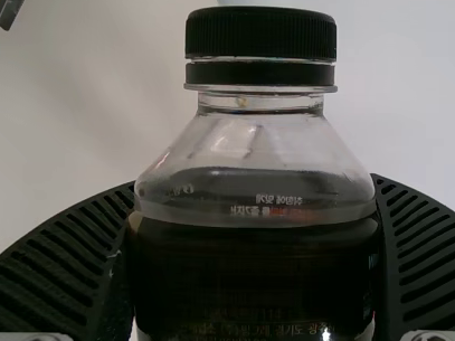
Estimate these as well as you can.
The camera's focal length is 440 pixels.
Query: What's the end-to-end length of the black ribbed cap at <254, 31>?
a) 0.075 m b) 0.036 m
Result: b
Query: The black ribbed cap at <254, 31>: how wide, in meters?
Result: 0.010 m
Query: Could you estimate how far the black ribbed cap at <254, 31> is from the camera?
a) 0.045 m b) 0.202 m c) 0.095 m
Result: c
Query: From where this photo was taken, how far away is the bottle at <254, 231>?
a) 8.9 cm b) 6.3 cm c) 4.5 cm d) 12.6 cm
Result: a
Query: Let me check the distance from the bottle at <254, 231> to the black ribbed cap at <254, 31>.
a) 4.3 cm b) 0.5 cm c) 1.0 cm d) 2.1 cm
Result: a
